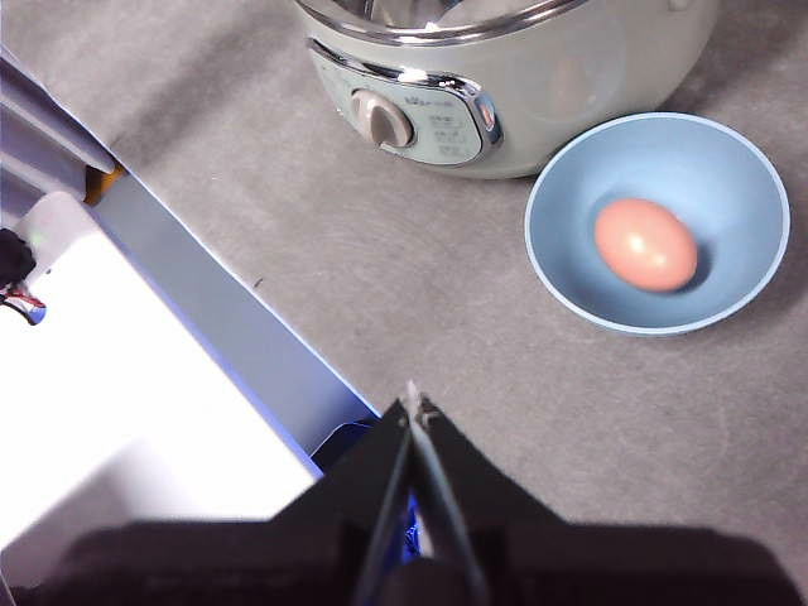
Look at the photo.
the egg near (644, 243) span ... 59 millimetres
